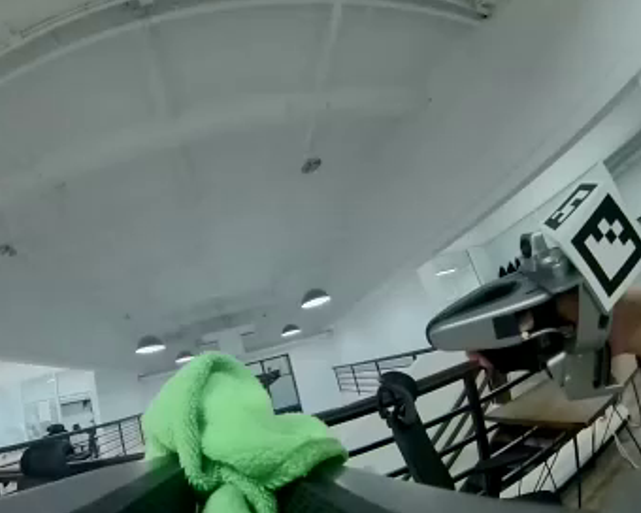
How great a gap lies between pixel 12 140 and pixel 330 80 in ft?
10.002

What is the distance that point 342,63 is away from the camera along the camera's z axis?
8.783ft

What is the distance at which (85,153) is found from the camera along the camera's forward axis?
211.9cm

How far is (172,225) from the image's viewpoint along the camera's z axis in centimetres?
347.3

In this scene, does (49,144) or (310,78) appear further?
(310,78)

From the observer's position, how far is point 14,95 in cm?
131.0

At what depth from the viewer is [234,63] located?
226.8 centimetres

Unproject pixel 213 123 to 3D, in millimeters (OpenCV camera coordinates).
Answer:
(-970, -1363, 2643)

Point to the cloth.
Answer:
(234,508)

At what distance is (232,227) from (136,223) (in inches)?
53.98

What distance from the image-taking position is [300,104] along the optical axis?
290.5 cm

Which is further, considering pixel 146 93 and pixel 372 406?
pixel 146 93

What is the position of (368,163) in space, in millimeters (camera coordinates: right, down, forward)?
(670, -1250, 4000)

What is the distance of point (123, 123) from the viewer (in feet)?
7.040

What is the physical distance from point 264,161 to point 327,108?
897 millimetres

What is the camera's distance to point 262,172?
3.444 metres

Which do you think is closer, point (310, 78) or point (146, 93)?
point (146, 93)

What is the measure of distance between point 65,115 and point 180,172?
132.7 cm
